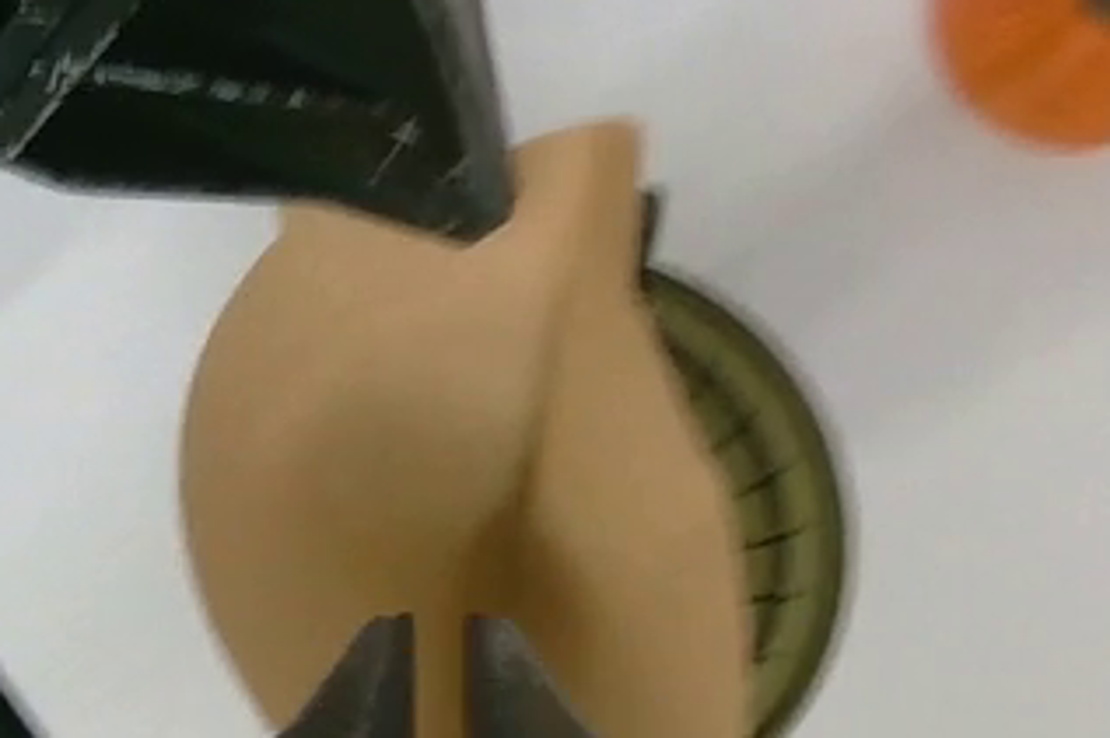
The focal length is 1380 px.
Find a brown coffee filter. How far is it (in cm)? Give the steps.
Pixel: (435, 428)
Edges: (204, 594), (717, 465)
Size in the image = √((717 − 204)² + (594 − 465)²) = 529 px
Physical size ≈ 8.1 cm
Depth = focal length × physical size / size in the image = 1380 × 8.1 / 529 = 21.1 cm
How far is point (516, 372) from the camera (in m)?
0.213
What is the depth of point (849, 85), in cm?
45.4
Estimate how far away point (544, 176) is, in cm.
21.4
